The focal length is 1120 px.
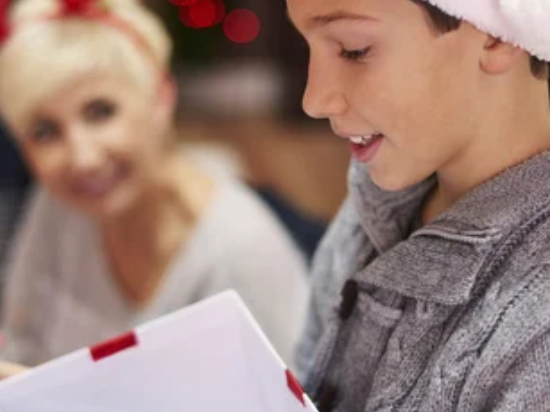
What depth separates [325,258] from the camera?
1.13 meters

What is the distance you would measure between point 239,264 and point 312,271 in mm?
398

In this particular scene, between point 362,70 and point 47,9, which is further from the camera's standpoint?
point 47,9

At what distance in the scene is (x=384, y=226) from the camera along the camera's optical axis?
3.27 ft

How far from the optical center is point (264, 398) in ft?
3.20

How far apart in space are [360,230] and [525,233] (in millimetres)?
223

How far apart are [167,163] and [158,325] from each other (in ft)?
2.35

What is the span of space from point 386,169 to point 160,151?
78 centimetres

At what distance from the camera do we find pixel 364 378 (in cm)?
97

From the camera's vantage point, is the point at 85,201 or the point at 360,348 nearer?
the point at 360,348

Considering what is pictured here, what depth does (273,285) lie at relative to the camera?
1.56m

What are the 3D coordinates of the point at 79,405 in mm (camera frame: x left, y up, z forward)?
(174, -178, 984)

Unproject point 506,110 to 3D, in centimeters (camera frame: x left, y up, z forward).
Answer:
(-18, 7, 88)

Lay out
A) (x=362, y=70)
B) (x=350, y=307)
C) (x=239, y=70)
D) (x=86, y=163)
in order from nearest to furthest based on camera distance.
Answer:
(x=362, y=70), (x=350, y=307), (x=86, y=163), (x=239, y=70)

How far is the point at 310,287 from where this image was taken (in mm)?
1164

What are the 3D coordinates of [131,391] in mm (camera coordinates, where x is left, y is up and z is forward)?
(127, -165, 987)

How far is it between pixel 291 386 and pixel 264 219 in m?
0.78

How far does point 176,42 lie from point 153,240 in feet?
7.19

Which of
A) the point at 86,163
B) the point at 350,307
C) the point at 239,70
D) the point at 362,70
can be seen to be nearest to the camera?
the point at 362,70

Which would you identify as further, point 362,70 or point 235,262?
point 235,262

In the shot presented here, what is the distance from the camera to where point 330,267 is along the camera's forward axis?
112 cm

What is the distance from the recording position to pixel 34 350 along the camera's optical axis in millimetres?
1743

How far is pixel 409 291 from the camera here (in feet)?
2.95
